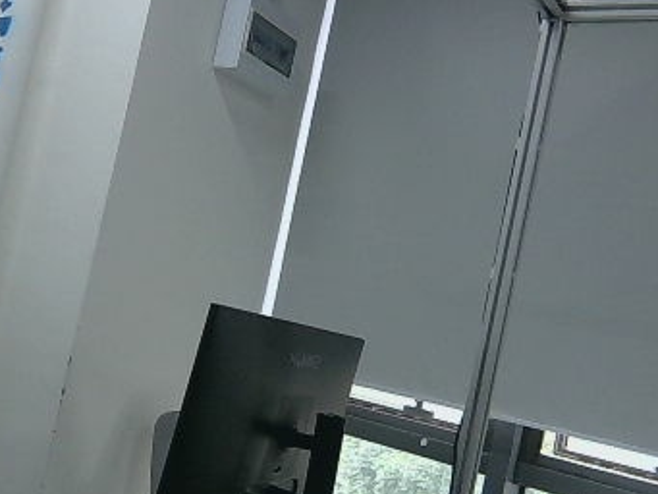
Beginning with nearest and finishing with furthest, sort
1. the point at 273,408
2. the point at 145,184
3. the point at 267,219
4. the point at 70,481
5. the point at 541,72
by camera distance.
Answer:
the point at 273,408 → the point at 541,72 → the point at 70,481 → the point at 145,184 → the point at 267,219

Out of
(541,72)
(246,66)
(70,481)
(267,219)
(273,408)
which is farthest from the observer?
(267,219)

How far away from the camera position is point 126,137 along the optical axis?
8.155 feet

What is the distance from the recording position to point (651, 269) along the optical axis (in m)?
2.603

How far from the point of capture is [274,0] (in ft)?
9.914

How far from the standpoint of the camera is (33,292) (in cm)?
246.5

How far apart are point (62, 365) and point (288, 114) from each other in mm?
1249

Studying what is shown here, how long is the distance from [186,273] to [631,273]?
1320 mm

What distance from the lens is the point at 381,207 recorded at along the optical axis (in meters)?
3.067

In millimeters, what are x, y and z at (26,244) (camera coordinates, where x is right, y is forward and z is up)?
(-860, 2515, 9)

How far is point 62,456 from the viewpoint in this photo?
2.358m

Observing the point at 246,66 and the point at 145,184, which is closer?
the point at 145,184

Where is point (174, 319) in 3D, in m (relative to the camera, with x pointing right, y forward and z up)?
(-0.473, 2.718, -0.221)

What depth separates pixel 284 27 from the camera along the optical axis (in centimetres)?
299.6

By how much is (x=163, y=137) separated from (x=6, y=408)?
2.896ft

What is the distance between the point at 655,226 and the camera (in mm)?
2621

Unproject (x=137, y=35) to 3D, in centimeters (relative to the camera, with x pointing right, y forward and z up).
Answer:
(-53.0, 250.0, 58.5)

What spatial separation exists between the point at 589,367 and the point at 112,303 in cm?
138.3

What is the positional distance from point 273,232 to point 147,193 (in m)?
0.660

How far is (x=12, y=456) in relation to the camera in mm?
2372

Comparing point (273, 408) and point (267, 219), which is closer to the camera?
point (273, 408)

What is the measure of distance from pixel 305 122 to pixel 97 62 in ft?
3.013

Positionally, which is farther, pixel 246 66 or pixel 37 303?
pixel 246 66
